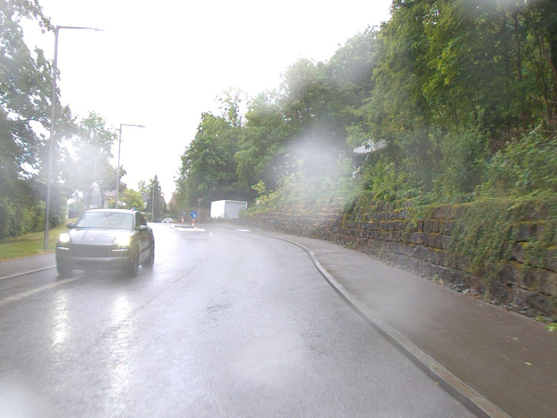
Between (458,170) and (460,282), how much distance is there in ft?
12.4

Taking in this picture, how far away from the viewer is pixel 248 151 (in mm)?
79100

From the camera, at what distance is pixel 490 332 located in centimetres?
947

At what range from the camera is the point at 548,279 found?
10.7 meters

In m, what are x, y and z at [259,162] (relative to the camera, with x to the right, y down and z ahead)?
(-2.16, -5.03, 77.29)

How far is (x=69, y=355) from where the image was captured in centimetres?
741

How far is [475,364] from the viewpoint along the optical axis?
720 cm

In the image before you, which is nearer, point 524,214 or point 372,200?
point 524,214

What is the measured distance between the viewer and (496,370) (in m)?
6.89

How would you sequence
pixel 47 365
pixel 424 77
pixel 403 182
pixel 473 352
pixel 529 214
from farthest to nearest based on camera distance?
pixel 424 77
pixel 403 182
pixel 529 214
pixel 473 352
pixel 47 365

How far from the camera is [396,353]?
323 inches

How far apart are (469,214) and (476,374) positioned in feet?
29.0

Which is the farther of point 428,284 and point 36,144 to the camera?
point 36,144

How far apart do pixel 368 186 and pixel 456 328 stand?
27265 millimetres

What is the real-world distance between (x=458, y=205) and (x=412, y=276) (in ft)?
7.59

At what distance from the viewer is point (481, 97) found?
1305 inches

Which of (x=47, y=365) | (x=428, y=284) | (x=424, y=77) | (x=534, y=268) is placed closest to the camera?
(x=47, y=365)

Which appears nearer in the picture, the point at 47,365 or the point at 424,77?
the point at 47,365

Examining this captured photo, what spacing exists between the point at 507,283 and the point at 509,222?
123 centimetres

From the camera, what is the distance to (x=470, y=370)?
6913 mm

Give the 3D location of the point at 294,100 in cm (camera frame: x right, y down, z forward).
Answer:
(181, -1185, 7854)

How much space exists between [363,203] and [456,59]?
1087 cm

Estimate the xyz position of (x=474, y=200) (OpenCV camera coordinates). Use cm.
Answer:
(464, -20, 1640)
